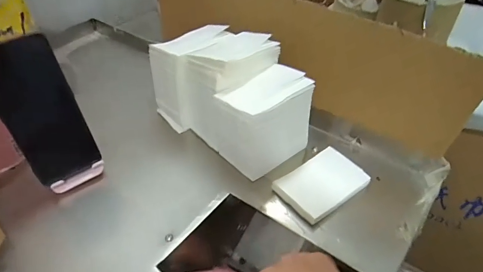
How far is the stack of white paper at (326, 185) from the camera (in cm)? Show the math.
Endpoints: (290, 205), (351, 160)
Physical span ≈ 9.2 cm
Span in pixels = √((351 - 290)² + (205 - 160)²) = 76 px
Focal length ≈ 340 px
Depth = focal length × physical span / span in pixels = 340 × 9.2 / 76 = 41.2 cm
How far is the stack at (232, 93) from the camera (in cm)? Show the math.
Endpoints: (153, 87), (314, 87)
Physical span ≈ 21.5 cm
Span in pixels = 314 - 153 = 161 px
Depth = focal length × physical span / span in pixels = 340 × 21.5 / 161 = 45.4 cm
